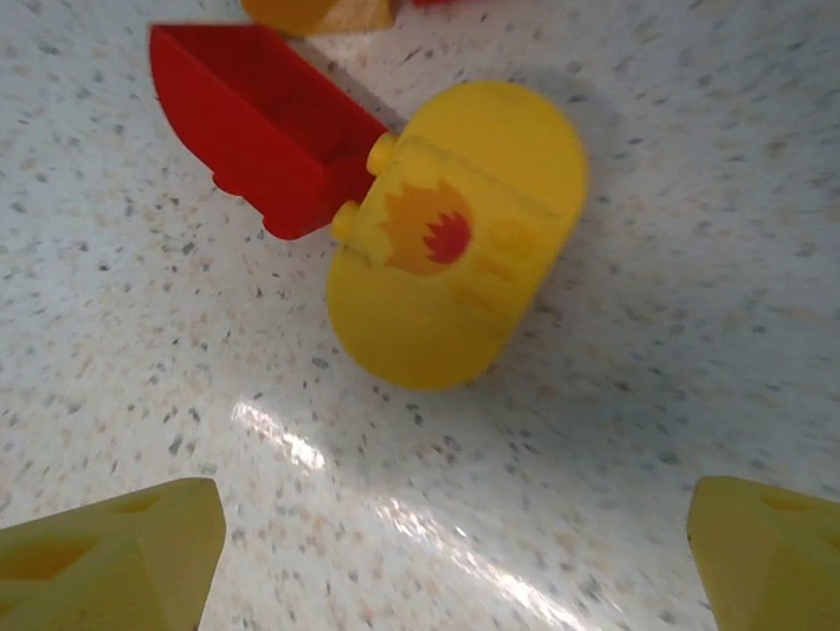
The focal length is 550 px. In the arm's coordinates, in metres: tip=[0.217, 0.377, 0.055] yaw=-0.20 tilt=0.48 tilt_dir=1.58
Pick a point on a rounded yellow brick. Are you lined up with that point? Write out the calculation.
Rounded yellow brick: pixel (451, 242)
Spot straight below the gripper: (472, 442)
Offset right in the image ≈ -0.001 m
Offset up in the image ≈ 0.047 m
Image right, in the arm's axes = (cos(yaw), sin(yaw)) = (cos(-0.20), sin(-0.20)) = (0.980, -0.199)
Image up, in the arm's axes = (-sin(yaw), cos(yaw)) = (0.199, 0.980)
Move = offset right * image right + offset up * image up = -0.001 * (0.980, -0.199) + 0.047 * (0.199, 0.980) = (0.008, 0.046) m
New position = tip + move = (0.217, 0.377) + (0.008, 0.046) = (0.225, 0.423) m
Distance to move = sqrt(0.008^2 + 0.046^2) = 0.047 m
Lined up (within 0.02 m)? 0.047 >= 0.02, so no
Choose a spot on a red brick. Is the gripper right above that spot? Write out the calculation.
Red brick: pixel (264, 138)
Spot straight below the gripper: (472, 442)
Offset right in the image ≈ -0.038 m
Offset up in the image ≈ 0.068 m
Image right, in the arm's axes = (cos(yaw), sin(yaw)) = (cos(-0.20), sin(-0.20)) = (0.980, -0.199)
Image up, in the arm's axes = (-sin(yaw), cos(yaw)) = (0.199, 0.980)
Move = offset right * image right + offset up * image up = -0.038 * (0.980, -0.199) + 0.068 * (0.199, 0.980) = (-0.024, 0.074) m
New position = tip + move = (0.217, 0.377) + (-0.024, 0.074) = (0.193, 0.451) m
Distance to move = sqrt((-0.024)^2 + 0.074^2) = 0.078 m
Lined up (within 0.02 m)? 0.078 >= 0.02, so no
